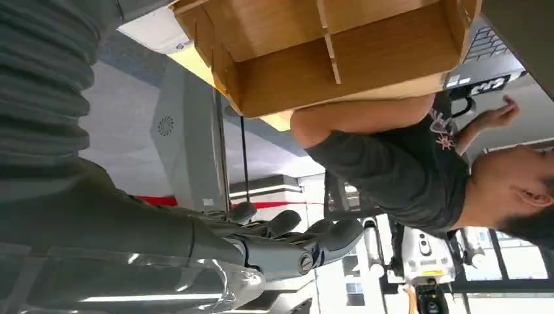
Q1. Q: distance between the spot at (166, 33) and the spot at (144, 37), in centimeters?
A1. 2.3 cm

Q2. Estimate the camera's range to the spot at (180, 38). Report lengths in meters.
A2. 0.299 m

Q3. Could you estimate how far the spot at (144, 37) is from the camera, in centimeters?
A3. 28.4 cm

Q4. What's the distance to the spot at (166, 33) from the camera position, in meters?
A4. 0.285 m

